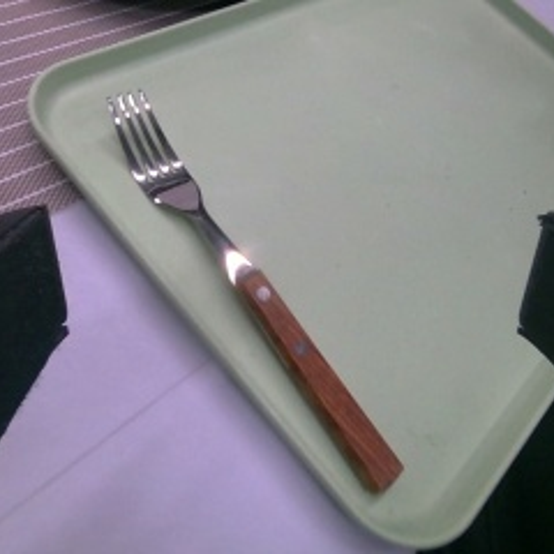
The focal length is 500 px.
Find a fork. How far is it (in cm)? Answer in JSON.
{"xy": [162, 176], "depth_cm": 23.5}
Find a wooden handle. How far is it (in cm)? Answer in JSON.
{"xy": [368, 455], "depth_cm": 19.1}
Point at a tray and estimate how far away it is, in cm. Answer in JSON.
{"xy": [388, 125], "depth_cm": 29.9}
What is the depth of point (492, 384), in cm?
23.2
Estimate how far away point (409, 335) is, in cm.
23.2
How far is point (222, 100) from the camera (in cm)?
27.0
